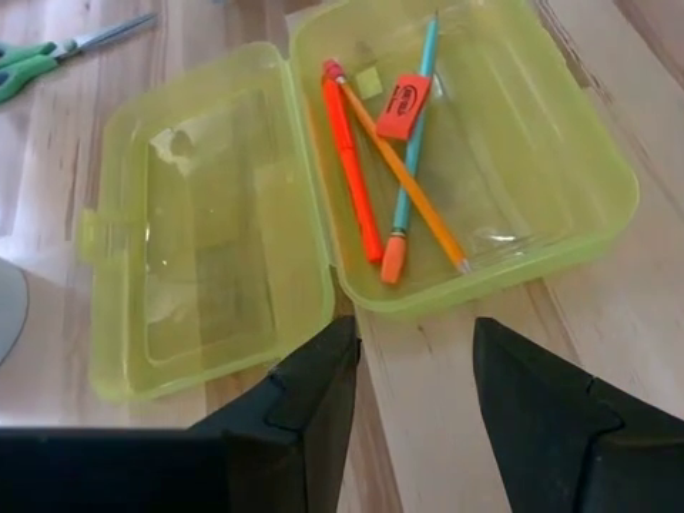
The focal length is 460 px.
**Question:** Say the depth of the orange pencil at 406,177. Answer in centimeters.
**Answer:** 25.9 centimeters

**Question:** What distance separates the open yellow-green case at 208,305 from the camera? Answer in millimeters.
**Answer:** 272 millimeters

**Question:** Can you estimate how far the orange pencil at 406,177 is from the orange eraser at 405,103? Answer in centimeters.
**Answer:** 5.3 centimeters

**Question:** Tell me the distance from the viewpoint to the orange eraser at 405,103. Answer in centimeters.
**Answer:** 27.9 centimeters

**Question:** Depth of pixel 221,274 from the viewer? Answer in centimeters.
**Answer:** 27.9 centimeters

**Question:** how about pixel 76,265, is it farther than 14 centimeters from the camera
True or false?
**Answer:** True

